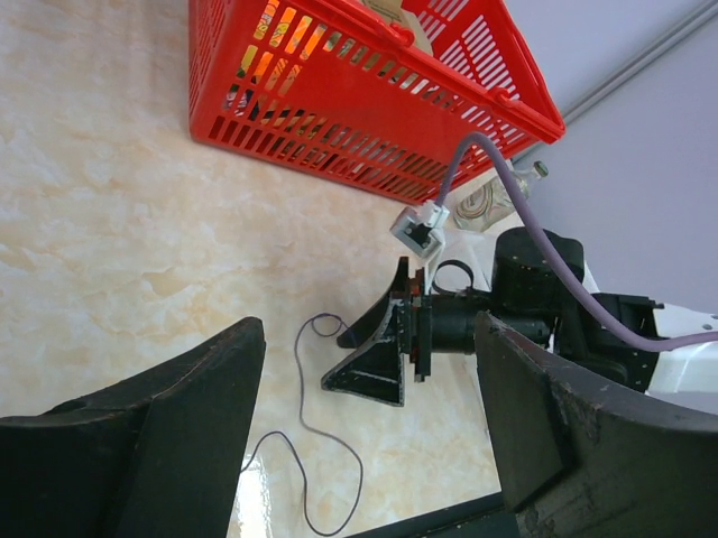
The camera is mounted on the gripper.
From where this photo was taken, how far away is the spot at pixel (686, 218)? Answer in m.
Looks like 0.812 m.

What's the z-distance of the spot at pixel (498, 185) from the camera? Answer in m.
It's 0.698 m away.

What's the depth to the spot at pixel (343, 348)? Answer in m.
Around 0.493 m.

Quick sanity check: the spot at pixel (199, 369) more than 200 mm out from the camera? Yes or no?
No.

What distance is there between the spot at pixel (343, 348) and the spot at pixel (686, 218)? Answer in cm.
~72.6 cm

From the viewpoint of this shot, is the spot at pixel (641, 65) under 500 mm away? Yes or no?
No.

